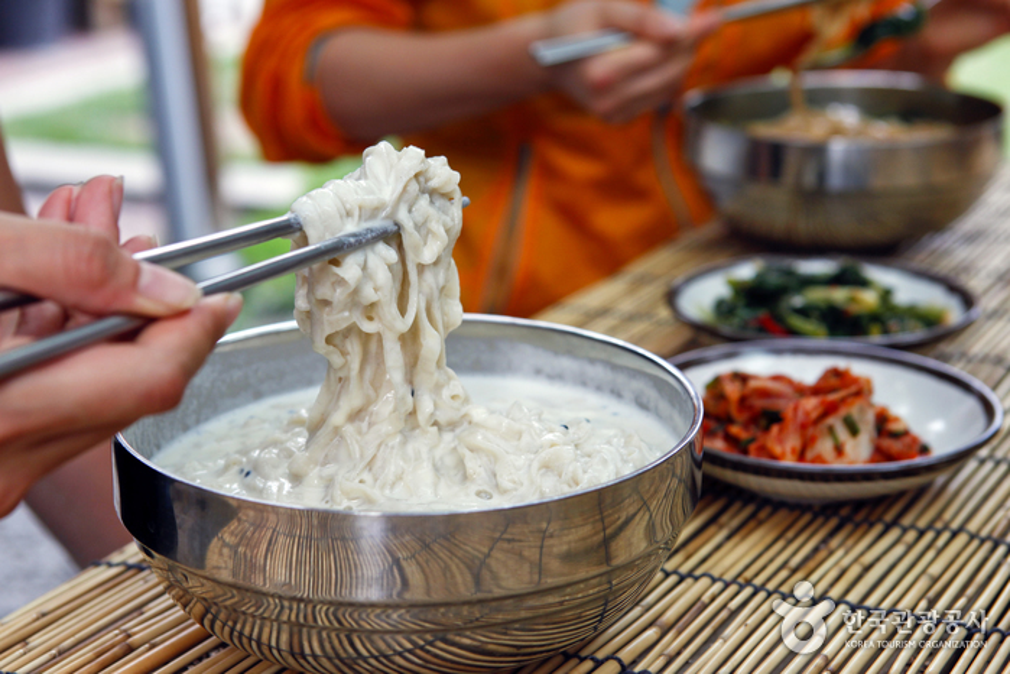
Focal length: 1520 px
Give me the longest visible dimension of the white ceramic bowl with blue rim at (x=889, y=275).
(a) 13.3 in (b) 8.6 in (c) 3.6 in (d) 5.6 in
d

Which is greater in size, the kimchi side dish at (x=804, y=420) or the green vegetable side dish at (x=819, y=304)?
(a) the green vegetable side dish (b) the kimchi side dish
a

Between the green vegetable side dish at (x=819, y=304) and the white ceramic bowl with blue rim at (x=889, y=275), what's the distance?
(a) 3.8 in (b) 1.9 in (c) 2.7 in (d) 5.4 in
c

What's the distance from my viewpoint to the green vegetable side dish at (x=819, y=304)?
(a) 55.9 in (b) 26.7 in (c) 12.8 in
b

